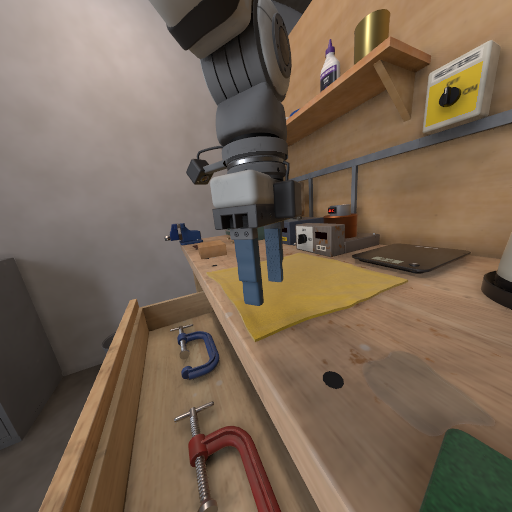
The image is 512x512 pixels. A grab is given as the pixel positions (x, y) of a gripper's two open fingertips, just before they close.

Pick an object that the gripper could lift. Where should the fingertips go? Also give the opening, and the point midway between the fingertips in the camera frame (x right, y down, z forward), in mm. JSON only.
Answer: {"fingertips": [[178, 361], [217, 345]], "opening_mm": 90, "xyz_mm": [-135, 230, 438]}

